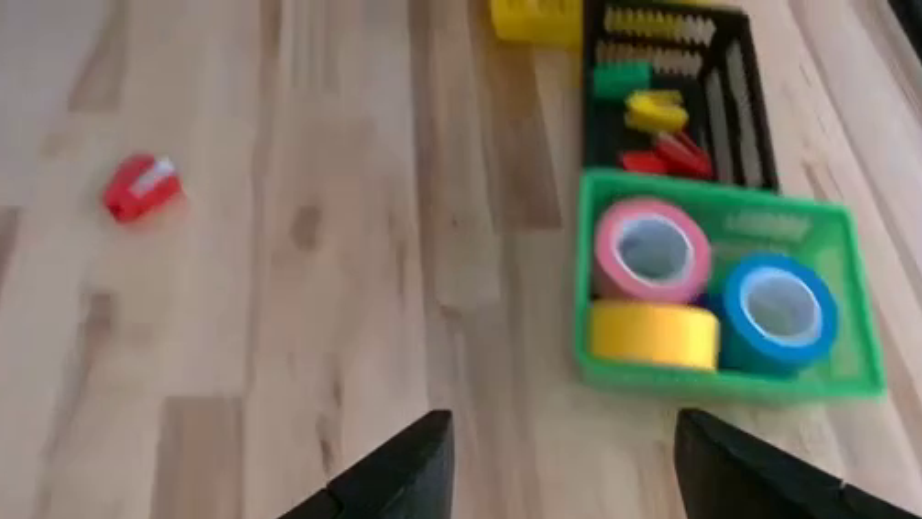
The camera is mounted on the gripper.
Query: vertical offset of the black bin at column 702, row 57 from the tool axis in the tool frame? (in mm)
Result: 90 millimeters up
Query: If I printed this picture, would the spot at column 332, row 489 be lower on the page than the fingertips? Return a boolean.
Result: true
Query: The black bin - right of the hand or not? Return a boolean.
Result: true
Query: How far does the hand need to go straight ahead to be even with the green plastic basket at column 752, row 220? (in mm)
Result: around 236 millimeters
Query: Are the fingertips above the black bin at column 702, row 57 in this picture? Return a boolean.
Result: false
